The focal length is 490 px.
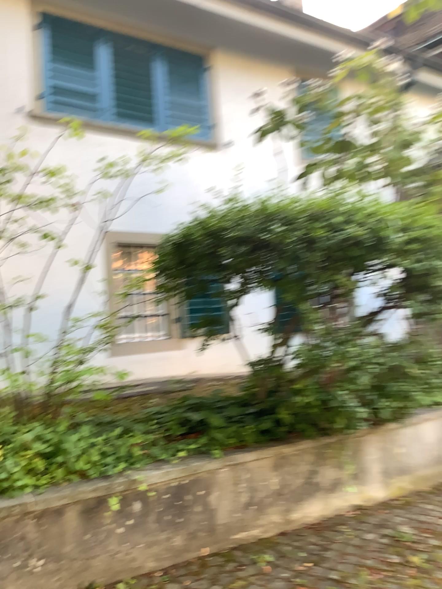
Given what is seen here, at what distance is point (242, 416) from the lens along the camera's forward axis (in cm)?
322

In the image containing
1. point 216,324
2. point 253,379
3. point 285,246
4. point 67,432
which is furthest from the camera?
point 216,324

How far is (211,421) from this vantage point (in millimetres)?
3123

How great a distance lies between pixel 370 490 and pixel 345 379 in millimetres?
1057

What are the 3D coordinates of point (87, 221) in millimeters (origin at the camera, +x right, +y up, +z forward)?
(-835, 424, 3082)

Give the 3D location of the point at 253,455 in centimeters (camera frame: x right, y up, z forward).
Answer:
(20, -99, 288)

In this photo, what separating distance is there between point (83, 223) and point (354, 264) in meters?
1.67

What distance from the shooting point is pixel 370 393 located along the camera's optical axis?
2.92 metres

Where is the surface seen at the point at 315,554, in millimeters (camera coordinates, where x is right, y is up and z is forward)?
(510, -1424, 2613)

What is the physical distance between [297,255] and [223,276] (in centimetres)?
50

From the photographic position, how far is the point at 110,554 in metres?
2.38

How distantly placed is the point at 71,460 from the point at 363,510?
1923 mm

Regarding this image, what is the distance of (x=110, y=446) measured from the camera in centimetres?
269

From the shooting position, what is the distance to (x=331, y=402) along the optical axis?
2.77 meters

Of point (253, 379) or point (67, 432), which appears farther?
point (253, 379)

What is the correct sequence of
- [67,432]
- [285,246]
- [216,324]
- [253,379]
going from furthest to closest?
[216,324], [253,379], [67,432], [285,246]

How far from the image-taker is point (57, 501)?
7.41 ft

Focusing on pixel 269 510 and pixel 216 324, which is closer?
pixel 269 510

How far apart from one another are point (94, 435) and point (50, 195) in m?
1.38

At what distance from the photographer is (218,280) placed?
2.90m

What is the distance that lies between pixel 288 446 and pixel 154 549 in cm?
99

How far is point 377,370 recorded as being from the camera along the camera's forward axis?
2918 millimetres

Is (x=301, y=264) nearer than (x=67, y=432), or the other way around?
(x=301, y=264)
